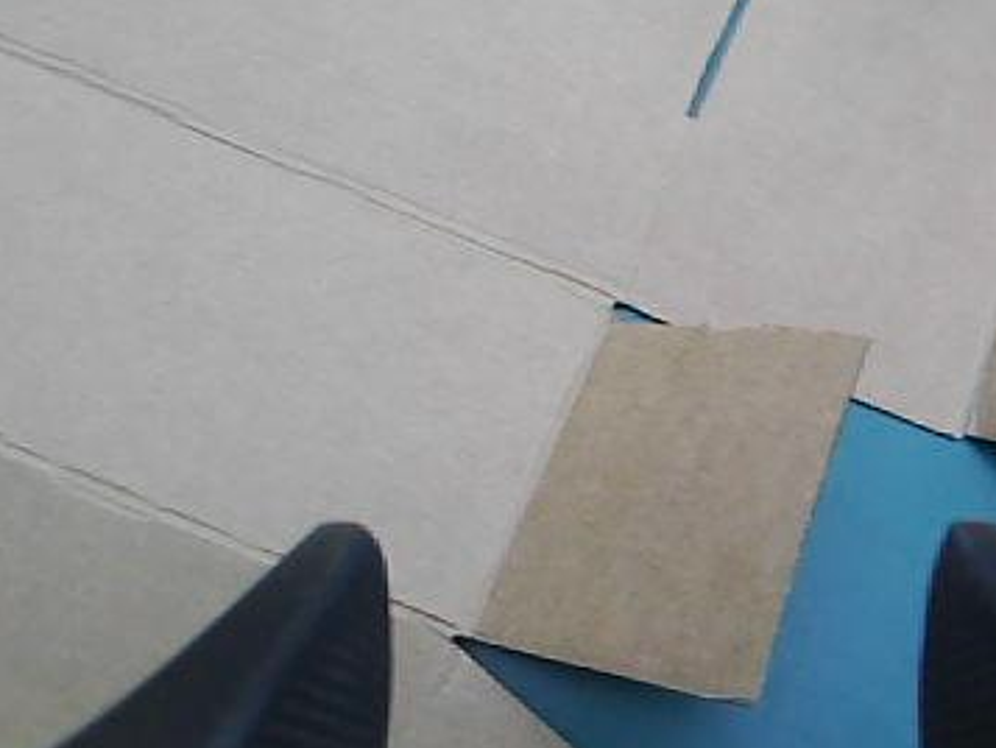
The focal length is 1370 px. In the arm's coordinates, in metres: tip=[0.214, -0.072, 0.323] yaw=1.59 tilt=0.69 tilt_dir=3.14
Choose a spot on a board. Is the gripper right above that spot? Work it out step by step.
Board: pixel (308, 71)
Where the gripper would land: (609, 691)
Error right in the image ≈ -0.092 m
Error up in the image ≈ 0.170 m
Image right, in the arm's axes = (cos(yaw), sin(yaw)) = (cos(1.59), sin(1.59)) = (-0.019, 1.000)
Image up, in the arm's axes = (-sin(yaw), cos(yaw)) = (-1.000, -0.019)
Move = error right × image right + error up × image up = -0.092 × (-0.019, 1.000) + 0.170 × (-1.000, -0.019) = (-0.168, -0.095) m
New position = tip + move = (0.214, -0.072) + (-0.168, -0.095) = (0.046, -0.167) m
Length of the move = √((-0.168)² + (-0.095)²) = 0.193 m
Lined up (within 0.02 m)? 0.193 ≥ 0.02, so no
